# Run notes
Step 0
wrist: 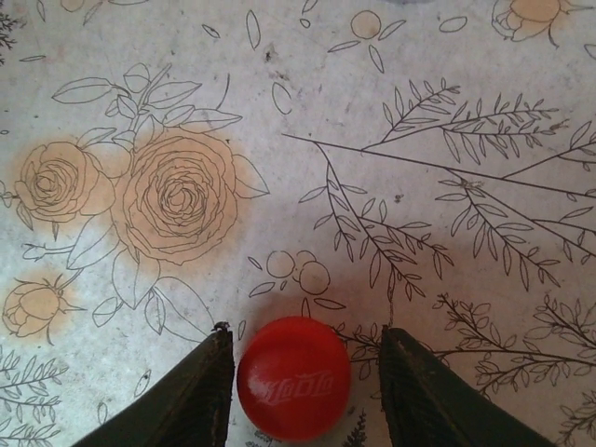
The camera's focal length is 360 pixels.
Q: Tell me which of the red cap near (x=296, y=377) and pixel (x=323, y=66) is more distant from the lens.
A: pixel (x=323, y=66)
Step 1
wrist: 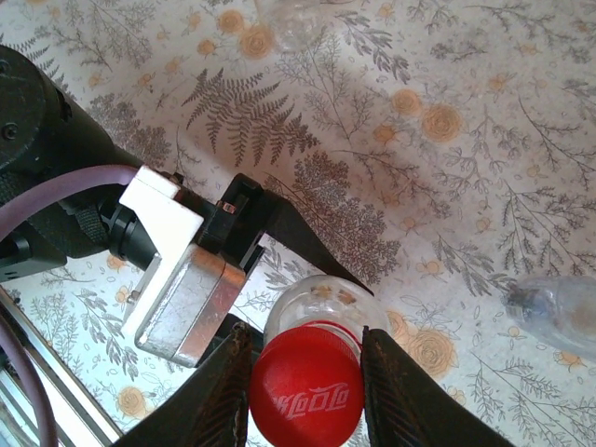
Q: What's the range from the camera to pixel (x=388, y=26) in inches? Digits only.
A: 14.9
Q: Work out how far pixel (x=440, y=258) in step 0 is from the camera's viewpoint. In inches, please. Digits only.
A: 4.0
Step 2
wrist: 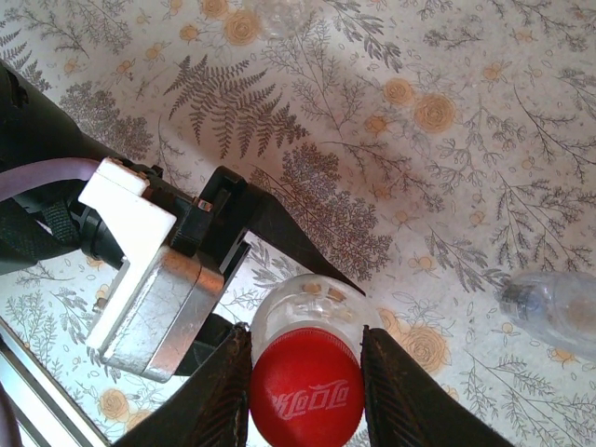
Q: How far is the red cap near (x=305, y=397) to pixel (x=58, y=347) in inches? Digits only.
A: 14.7
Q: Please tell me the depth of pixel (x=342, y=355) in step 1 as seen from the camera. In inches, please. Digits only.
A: 3.5
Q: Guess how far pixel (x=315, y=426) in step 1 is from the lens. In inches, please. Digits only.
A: 3.3
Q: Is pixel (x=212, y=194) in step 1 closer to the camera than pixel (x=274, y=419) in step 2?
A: No.
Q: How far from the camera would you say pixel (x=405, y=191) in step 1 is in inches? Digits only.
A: 13.8
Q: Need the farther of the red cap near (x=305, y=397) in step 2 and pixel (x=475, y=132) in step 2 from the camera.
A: pixel (x=475, y=132) in step 2
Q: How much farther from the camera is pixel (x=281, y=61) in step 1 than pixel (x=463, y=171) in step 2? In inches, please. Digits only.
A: 2.1
